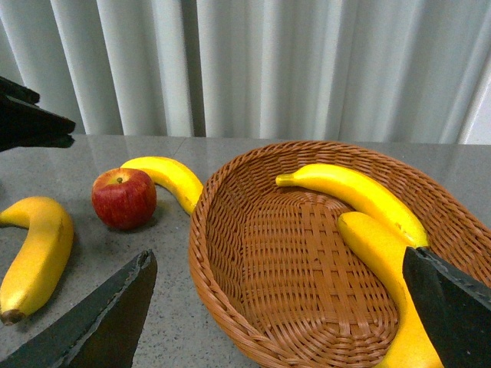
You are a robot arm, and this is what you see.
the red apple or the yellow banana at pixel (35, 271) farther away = the red apple
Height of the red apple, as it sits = 2.3 inches
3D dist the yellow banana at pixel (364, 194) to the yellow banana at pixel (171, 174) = 9.8 inches
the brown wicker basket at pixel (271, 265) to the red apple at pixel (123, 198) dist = 7.1 inches
